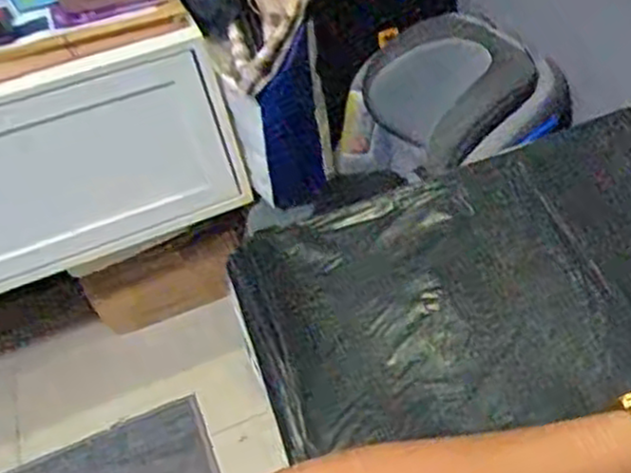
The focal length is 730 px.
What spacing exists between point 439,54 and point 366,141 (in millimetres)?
237

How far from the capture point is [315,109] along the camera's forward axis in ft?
4.39

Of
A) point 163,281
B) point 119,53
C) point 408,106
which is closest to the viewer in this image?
point 119,53

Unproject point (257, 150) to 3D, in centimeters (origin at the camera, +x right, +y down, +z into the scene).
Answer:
(-10.4, -15.9, 138.7)

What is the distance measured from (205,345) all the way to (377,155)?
1.983 feet

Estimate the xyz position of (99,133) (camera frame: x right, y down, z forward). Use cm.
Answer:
(-35.6, -17.2, 129.4)

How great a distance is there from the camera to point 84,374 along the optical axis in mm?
1684

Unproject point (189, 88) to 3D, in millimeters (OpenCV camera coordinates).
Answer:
(-209, -252, 1294)

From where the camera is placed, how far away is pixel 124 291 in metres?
1.66

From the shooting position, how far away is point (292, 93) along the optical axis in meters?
1.29

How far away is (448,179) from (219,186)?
81.5 centimetres

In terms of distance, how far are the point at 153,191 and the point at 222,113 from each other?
0.632 feet

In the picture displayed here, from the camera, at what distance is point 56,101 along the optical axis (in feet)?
4.07

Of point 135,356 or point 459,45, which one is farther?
point 135,356

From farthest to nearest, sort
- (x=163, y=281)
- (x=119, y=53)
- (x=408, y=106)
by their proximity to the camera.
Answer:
(x=163, y=281) > (x=408, y=106) > (x=119, y=53)

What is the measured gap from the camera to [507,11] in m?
1.33

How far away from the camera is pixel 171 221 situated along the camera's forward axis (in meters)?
1.45

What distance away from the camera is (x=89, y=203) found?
136.6 centimetres

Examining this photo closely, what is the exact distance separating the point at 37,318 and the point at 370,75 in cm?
88.6

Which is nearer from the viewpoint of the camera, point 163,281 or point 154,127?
point 154,127

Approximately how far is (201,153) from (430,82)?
43.3 centimetres

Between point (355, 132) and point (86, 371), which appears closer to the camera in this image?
point (355, 132)

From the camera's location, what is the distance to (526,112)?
1118 millimetres
